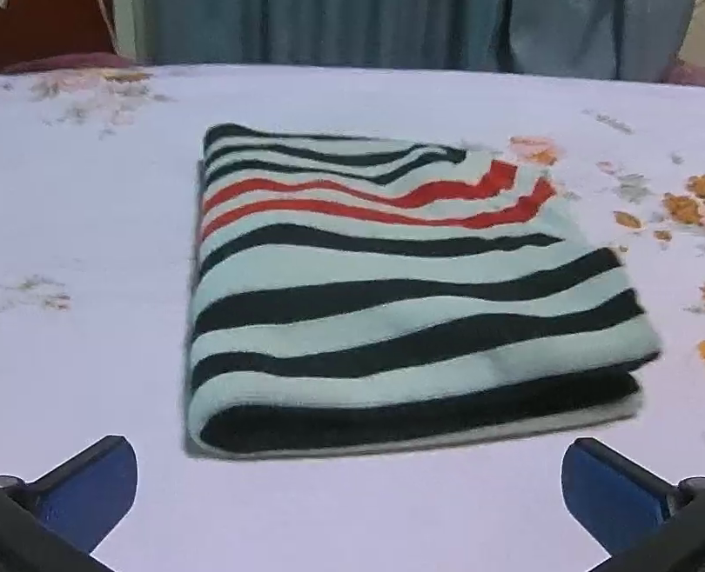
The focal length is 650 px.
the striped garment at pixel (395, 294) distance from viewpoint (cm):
31.8
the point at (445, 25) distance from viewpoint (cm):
171.2
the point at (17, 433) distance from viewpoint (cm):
27.4
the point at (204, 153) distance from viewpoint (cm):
47.6
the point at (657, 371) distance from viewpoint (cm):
34.1
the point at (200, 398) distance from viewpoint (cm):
27.9
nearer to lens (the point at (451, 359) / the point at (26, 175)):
point at (451, 359)
